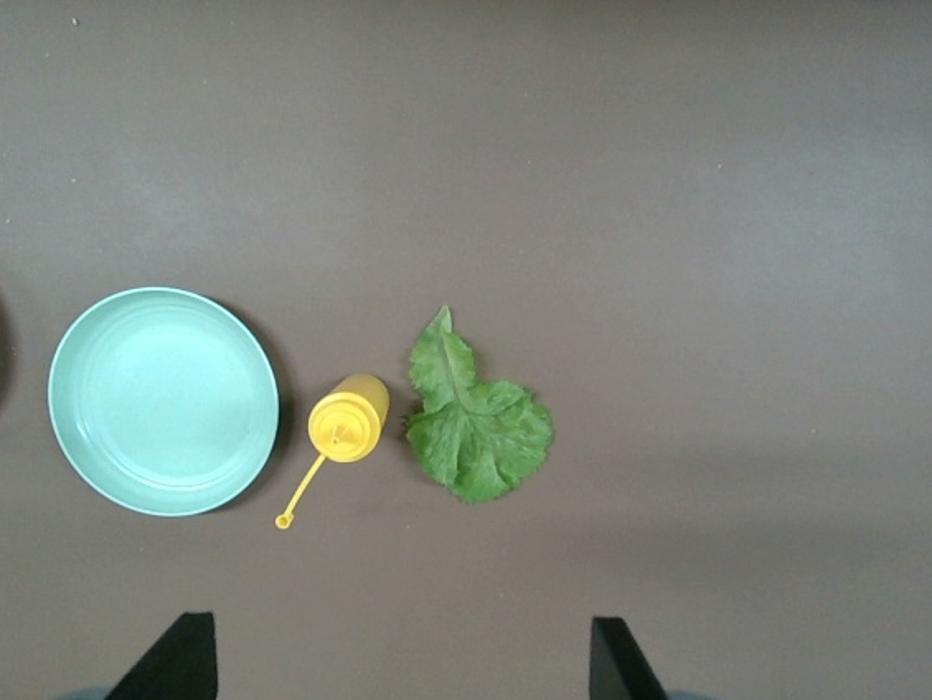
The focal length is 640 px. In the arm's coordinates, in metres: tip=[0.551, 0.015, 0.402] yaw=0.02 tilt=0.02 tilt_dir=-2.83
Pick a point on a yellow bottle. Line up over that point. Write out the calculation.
Yellow bottle: pixel (345, 421)
Where the gripper would land: (444, 413)
Error right in the picture ≈ -0.061 m
Error up in the picture ≈ 0.014 m
Picture right, in the arm's axes = (cos(yaw), sin(yaw)) = (cos(0.02), sin(0.02)) = (1.000, 0.020)
Picture up, in the arm's axes = (-sin(yaw), cos(yaw)) = (-0.020, 1.000)
Move = error right · picture right + error up · picture up = -0.061 · (1.000, 0.020) + 0.014 · (-0.020, 1.000) = (-0.061, 0.013) m
New position = tip + move = (0.551, 0.015) + (-0.061, 0.013) = (0.490, 0.028) m
Distance to move = √((-0.061)² + 0.013²) = 0.062 m
Already lined up (within 0.02 m)? 0.062 ≥ 0.02, so no
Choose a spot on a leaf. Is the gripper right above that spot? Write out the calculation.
Leaf: pixel (482, 436)
Where the gripper would land: (444, 413)
Error right in the picture ≈ 0.033 m
Error up in the picture ≈ -0.022 m
Picture right, in the arm's axes = (cos(yaw), sin(yaw)) = (cos(0.02), sin(0.02)) = (1.000, 0.020)
Picture up, in the arm's axes = (-sin(yaw), cos(yaw)) = (-0.020, 1.000)
Move = error right · picture right + error up · picture up = 0.033 · (1.000, 0.020) + (-0.022) · (-0.020, 1.000) = (0.033, -0.021) m
New position = tip + move = (0.551, 0.015) + (0.033, -0.021) = (0.584, -0.006) m
Distance to move = √(0.033² + (-0.021)²) = 0.039 m
Lined up (within 0.02 m)? 0.039 ≥ 0.02, so no
